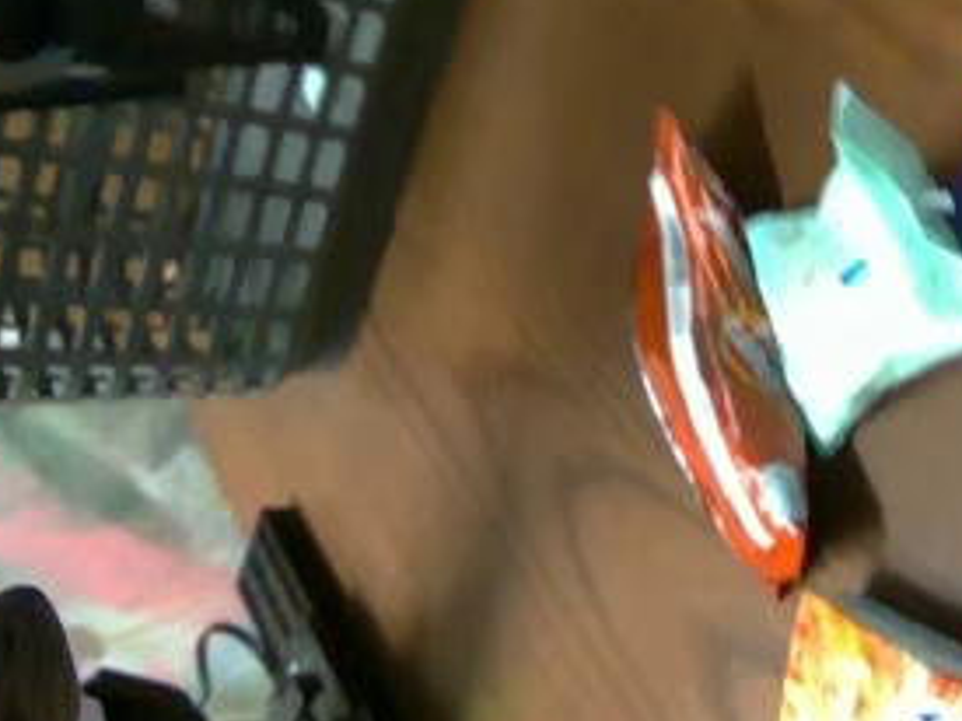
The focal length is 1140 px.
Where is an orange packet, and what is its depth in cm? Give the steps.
Pixel: (708, 351)
Opposite edges: (654, 169), (777, 593)
Span in the image = sqrt((777 - 654)**2 + (593 - 169)**2) = 441 px
Real span ~ 15.9 cm
Depth = focal length * real span / span in the image = 1140 * 15.9 / 441 = 41.1 cm
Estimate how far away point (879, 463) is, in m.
0.365
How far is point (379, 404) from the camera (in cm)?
64.7
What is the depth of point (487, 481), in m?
0.546
